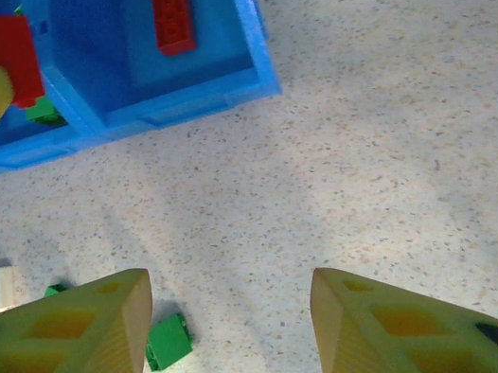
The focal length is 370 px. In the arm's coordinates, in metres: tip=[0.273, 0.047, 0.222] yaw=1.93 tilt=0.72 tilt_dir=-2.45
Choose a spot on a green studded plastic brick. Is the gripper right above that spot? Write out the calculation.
Green studded plastic brick: pixel (169, 342)
Going straight down, the gripper lands at: (303, 248)
Gap right in the image ≈ -0.105 m
Gap up in the image ≈ -0.071 m
Image right, in the arm's axes = (cos(yaw), sin(yaw)) = (cos(1.93), sin(1.93)) = (-0.352, 0.936)
Image up, in the arm's axes = (-sin(yaw), cos(yaw)) = (-0.936, -0.352)
Move = gap right * image right + gap up * image up = -0.105 * (-0.352, 0.936) + (-0.071) * (-0.936, -0.352) = (0.103, -0.073) m
New position = tip + move = (0.273, 0.047) + (0.103, -0.073) = (0.376, -0.026) m
Length of the move = sqrt(0.103^2 + (-0.073)^2) = 0.126 m
Lined up (within 0.02 m)? 0.126 >= 0.02, so no
